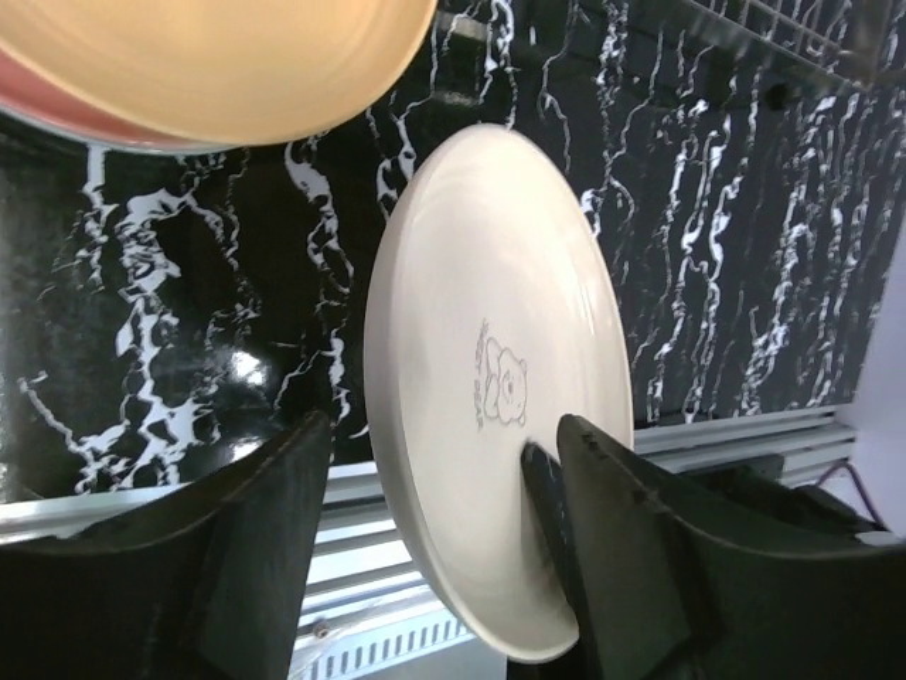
How far in front of the tool tip does the tan plate seen at (224, 71) sit along the approach axis, ignoring sideways offset?
A) 142 mm
B) 72 mm
A
distance left right from fingers to the tan plate seen at (224, 71)?
A) 91 mm to the right
B) 91 mm to the left
B
